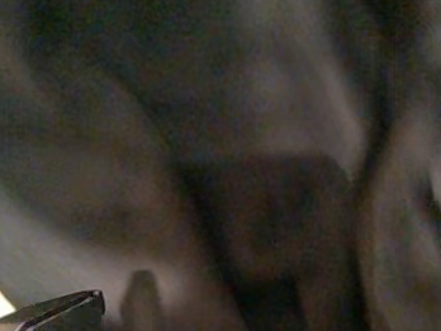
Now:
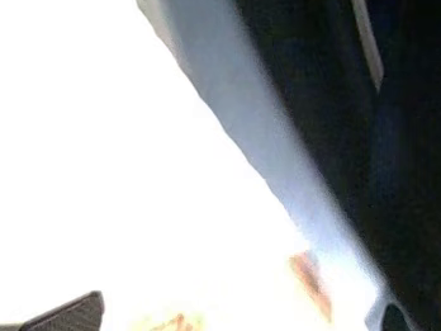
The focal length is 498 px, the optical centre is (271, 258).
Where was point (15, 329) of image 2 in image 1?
on the gripper
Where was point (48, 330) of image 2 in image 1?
on the gripper
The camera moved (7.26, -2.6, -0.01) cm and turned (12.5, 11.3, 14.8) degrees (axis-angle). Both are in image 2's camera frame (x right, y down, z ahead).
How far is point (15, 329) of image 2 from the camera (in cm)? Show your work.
In image 1: it moves with the camera, so can't triangulate
Estimated depth ≈ 5.8 cm
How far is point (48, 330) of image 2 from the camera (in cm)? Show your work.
In image 1: it moves with the camera, so can't triangulate
Estimated depth ≈ 6.2 cm
